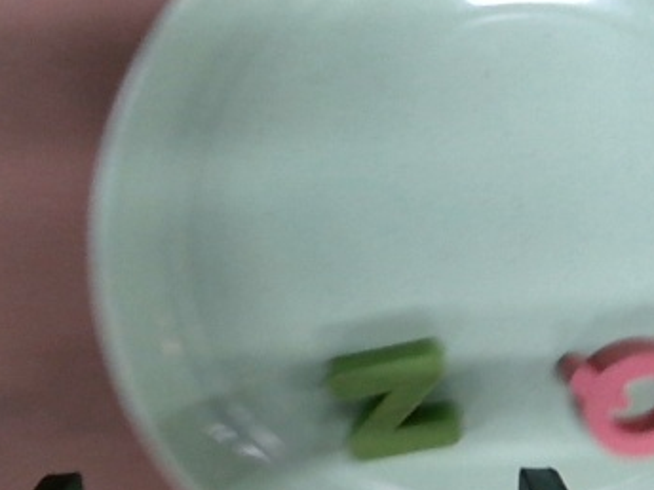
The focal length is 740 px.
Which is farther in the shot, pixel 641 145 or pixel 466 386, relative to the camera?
pixel 466 386

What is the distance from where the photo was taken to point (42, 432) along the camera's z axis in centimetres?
21.5

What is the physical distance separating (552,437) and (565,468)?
0.034 feet

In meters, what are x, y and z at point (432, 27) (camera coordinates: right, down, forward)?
(0.024, -0.050, 0.168)

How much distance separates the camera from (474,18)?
0.166 meters

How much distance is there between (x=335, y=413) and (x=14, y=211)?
0.100 meters

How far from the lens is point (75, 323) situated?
0.202m

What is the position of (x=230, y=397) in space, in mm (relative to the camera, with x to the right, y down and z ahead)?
(-25, 40, 196)

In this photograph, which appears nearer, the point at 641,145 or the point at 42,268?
the point at 641,145

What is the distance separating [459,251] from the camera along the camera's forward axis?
0.186 m

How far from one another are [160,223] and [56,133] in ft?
0.120

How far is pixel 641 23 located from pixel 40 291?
0.165 meters

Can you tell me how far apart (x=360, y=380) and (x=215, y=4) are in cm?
10.0

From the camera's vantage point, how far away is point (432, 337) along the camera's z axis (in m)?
0.194

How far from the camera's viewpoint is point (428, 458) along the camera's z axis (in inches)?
8.06

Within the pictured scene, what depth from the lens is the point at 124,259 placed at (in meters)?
0.173

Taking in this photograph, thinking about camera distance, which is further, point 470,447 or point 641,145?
point 470,447

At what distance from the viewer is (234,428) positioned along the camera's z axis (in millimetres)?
197

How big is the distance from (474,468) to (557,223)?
0.239 feet

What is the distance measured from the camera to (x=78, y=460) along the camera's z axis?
8.56 inches

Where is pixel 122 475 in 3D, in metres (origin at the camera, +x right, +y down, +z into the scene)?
(-0.059, 0.067, 0.218)
